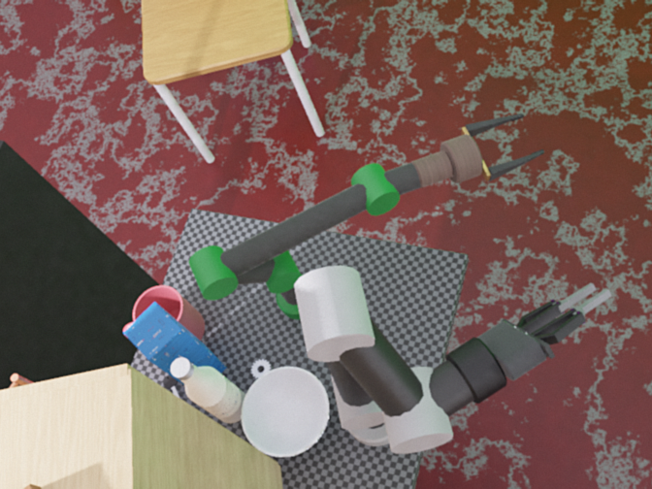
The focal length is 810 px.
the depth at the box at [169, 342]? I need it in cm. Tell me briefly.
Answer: Around 125cm.
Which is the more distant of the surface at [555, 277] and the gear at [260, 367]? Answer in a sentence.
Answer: The surface at [555, 277] sits farther back.
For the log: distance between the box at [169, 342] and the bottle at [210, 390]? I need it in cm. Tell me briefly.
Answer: Around 10cm.
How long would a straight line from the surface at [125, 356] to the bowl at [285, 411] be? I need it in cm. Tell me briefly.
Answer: Close to 88cm.
